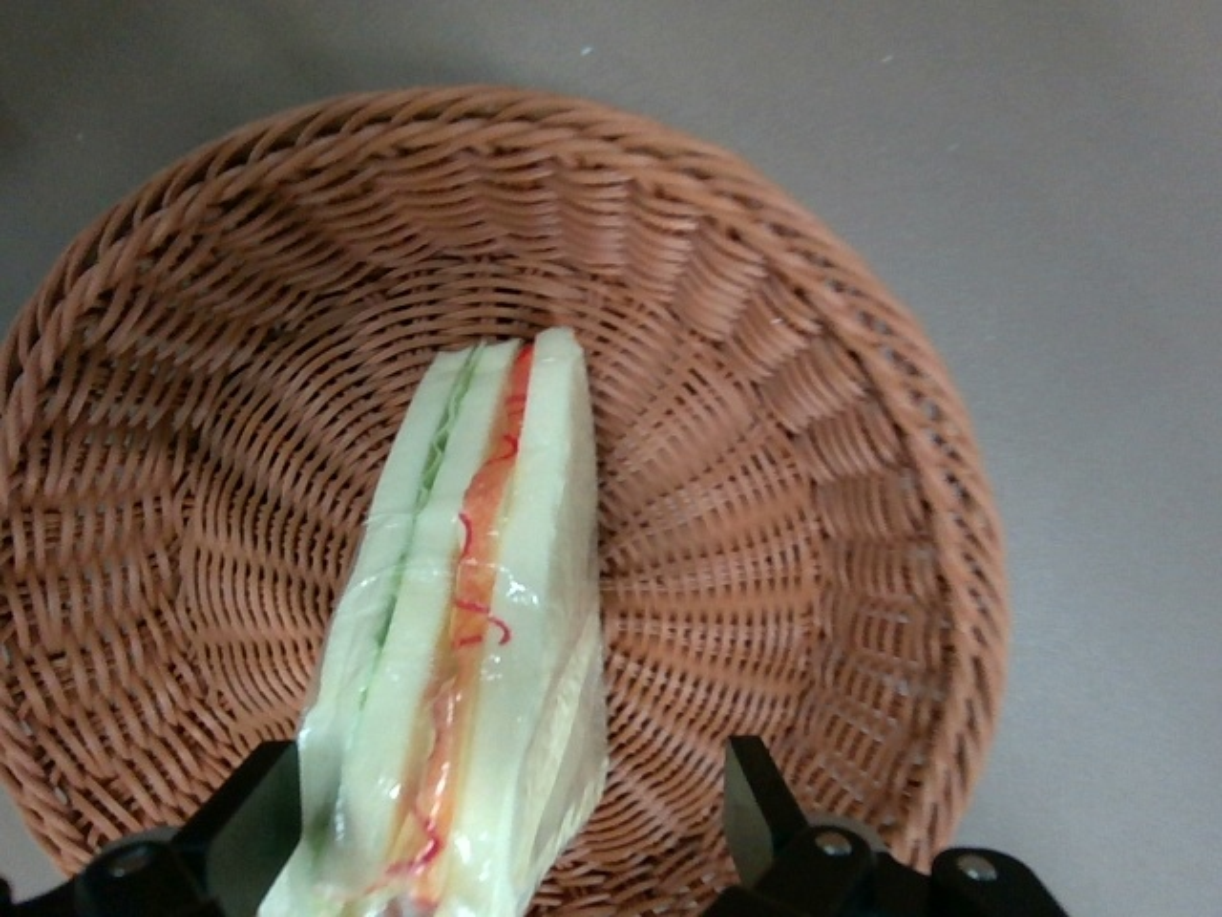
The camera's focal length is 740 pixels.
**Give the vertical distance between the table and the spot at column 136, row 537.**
Around 0.9 in.

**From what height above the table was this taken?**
Around 9.8 in.

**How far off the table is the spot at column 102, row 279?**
Around 2.3 in.

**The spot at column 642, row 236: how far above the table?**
Around 1.5 in.

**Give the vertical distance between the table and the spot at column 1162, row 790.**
Around 0.0 in.

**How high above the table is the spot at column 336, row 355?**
Around 0.7 in.

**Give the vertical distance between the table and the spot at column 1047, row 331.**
Around 0.0 in.

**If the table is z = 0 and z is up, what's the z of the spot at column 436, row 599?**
Around 3.8 in.

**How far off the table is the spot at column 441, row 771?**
Around 4.7 in.

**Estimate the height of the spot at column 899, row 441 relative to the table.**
Around 2.1 in.

